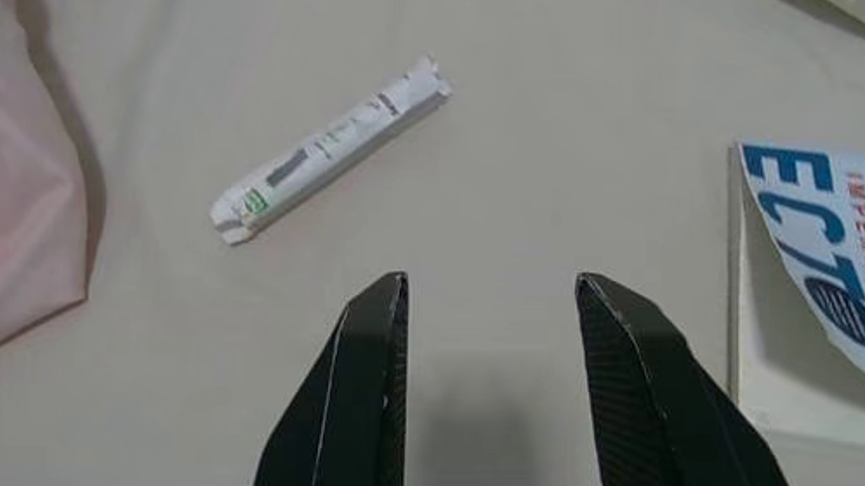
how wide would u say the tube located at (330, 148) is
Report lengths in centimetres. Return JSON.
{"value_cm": 2.5}
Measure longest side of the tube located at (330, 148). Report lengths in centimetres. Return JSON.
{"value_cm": 14.7}
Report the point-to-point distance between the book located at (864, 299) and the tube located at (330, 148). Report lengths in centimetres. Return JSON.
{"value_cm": 25.5}
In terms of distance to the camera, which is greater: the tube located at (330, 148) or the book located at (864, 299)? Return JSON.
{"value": "tube"}
